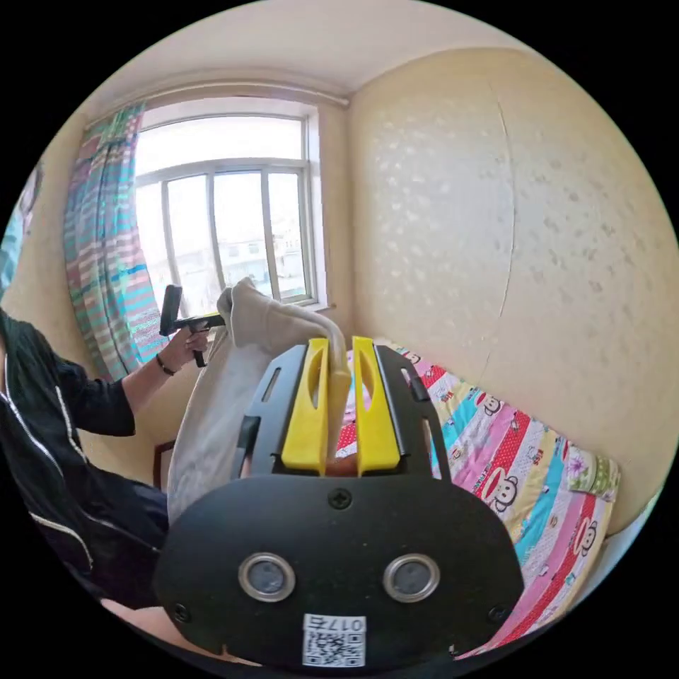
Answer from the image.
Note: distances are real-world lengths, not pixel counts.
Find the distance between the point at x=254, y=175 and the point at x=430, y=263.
1.71 m.
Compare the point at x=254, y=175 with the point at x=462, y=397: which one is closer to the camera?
The point at x=462, y=397.
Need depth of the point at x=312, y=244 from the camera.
1.80 m.
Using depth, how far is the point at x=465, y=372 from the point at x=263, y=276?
1.89 m.
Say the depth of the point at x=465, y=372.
1.22 m.
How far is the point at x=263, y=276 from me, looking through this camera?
1.75 m.
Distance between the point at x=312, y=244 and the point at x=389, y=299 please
0.93 m.
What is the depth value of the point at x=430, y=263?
1.22 m.
